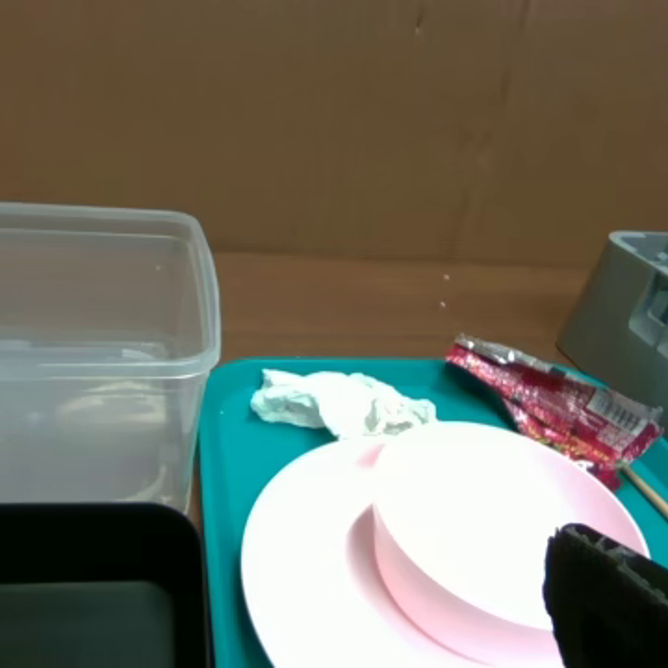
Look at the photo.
Question: Tell me the sideways offset of the teal tray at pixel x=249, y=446 relative to the end effector.
Answer: left by 0.7 cm

